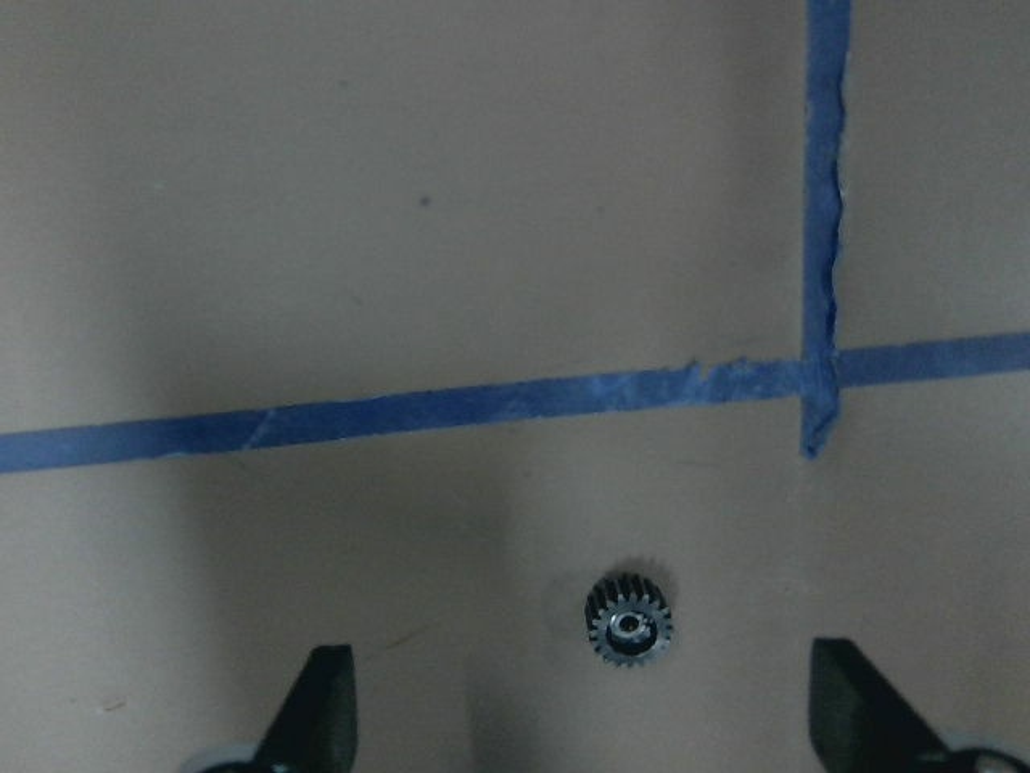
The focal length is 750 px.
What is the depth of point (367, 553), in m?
0.194
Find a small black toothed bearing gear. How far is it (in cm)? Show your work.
Pixel: (628, 611)
Edges: (622, 574), (635, 664)
Size in pixels = √((635 - 622)² + (664 - 574)²) = 91 px
Real size ≈ 2.3 cm
Distance = focal length · real size / size in pixels = 750 · 2.3 / 91 = 19.0 cm
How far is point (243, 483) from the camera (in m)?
0.188
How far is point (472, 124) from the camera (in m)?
0.170
